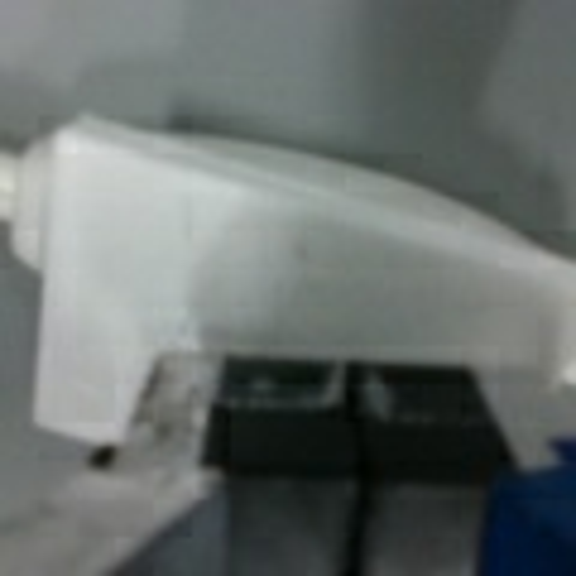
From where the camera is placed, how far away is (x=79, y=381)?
2.70 inches

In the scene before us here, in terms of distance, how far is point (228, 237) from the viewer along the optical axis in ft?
0.203

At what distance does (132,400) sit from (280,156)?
0.028m

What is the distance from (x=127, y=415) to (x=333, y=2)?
4.5 cm

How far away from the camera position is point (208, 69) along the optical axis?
0.075m

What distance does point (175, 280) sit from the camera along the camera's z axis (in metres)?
0.064

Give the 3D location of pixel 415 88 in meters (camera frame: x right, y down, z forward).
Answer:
(0.011, -0.023, 0.075)

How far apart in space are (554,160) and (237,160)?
0.035 metres

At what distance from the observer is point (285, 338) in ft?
0.211

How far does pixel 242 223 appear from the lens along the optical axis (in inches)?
2.41

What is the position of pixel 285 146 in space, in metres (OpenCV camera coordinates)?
(-0.003, -0.017, 0.077)

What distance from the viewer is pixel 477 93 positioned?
7.5 centimetres

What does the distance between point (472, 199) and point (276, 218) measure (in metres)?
0.028

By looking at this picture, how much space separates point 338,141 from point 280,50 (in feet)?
0.035

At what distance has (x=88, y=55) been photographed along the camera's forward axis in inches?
2.96

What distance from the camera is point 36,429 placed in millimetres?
100

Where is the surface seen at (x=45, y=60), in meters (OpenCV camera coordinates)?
(-0.027, -0.026, 0.076)
